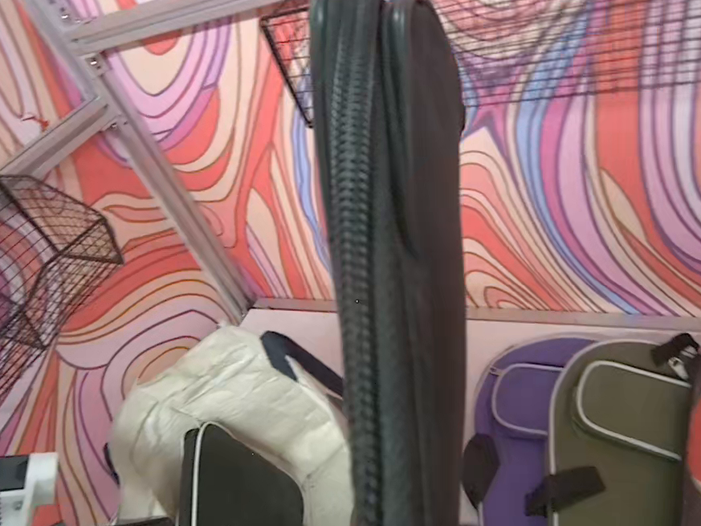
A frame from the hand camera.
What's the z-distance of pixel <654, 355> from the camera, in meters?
Approximately 0.540 m.
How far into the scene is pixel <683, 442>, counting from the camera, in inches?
Approximately 18.7 in.
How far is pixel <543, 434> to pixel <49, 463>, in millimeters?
Approximately 453 mm.
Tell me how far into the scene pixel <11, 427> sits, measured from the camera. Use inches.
Approximately 27.8 in.
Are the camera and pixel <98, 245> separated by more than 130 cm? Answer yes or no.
No.
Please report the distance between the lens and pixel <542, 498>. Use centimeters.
Approximately 49.1 cm.
